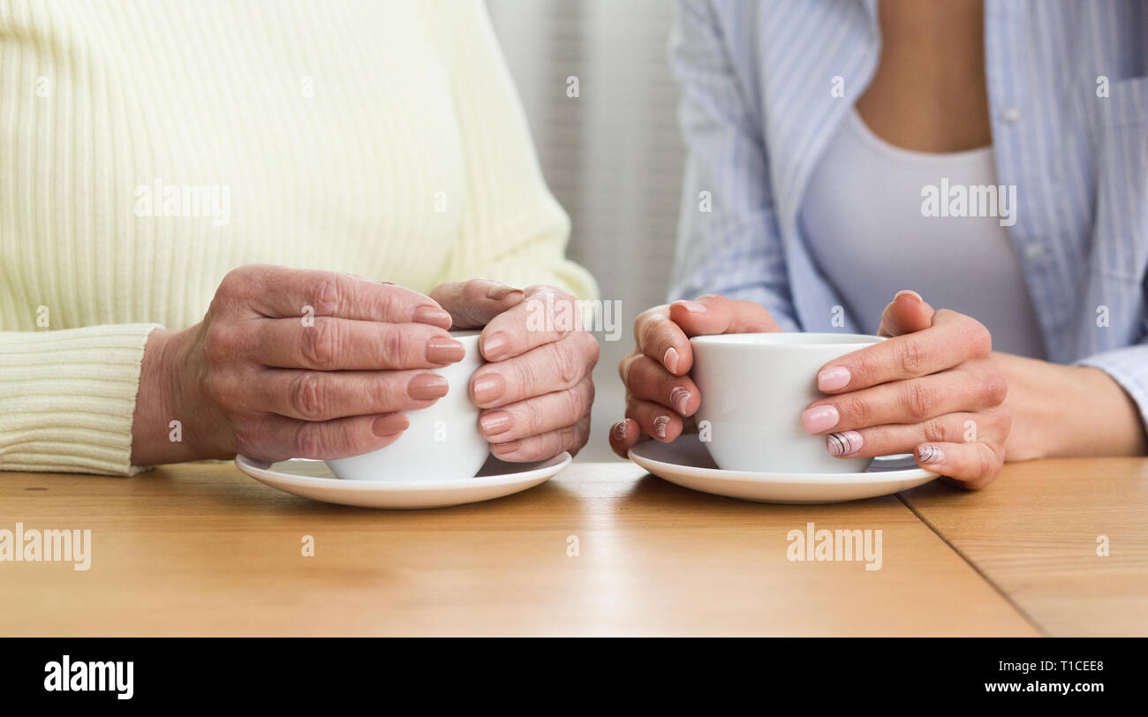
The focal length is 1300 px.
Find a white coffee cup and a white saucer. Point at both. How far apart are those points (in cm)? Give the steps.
White coffee cup: at (766, 399), depth ≈ 60.7 cm
White saucer: at (401, 493), depth ≈ 58.6 cm
Gap in the image plane ≈ 17.3 cm
Depth gap = 60.7 - 58.6 = 2.1 cm
Distance = √(gap in the image plane² + depth gap²) = √(17.3² + 2.1²) = 17.4 cm
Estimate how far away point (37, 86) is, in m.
0.75
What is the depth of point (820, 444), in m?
0.61
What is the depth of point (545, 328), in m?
0.65
